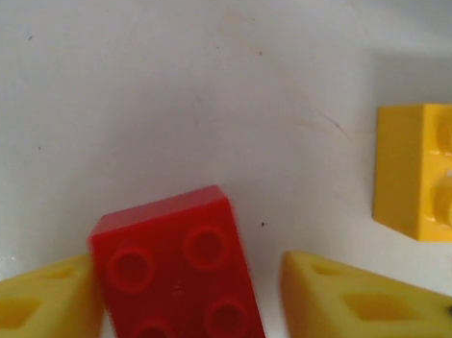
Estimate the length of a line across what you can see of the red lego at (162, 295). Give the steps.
Actual span ≈ 3.0 cm
Opposite edges: (109, 310), (247, 272)
Span in the image = √((247 − 109)² + (310 − 272)²) = 143 px
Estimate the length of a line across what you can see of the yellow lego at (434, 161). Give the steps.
Actual span ≈ 3.1 cm
Opposite edges: (432, 240), (436, 105)
Span in the image = √((436 − 432)² + (240 − 105)²) = 135 px
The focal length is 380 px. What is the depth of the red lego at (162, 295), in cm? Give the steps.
Depth = focal length × actual span / span in the image = 380 × 3.0 / 143 = 8.0 cm
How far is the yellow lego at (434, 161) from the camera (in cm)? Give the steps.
Depth = focal length × actual span / span in the image = 380 × 3.1 / 135 = 8.7 cm
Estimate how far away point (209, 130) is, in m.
0.10
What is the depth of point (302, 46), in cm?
10.1
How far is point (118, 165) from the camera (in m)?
0.10
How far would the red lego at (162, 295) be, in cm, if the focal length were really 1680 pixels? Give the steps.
Depth = focal length × actual span / span in the image = 1680 × 3.0 / 143 = 35.2 cm
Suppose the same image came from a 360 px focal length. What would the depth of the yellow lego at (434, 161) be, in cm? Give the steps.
Depth = focal length × actual span / span in the image = 360 × 3.1 / 135 = 8.3 cm
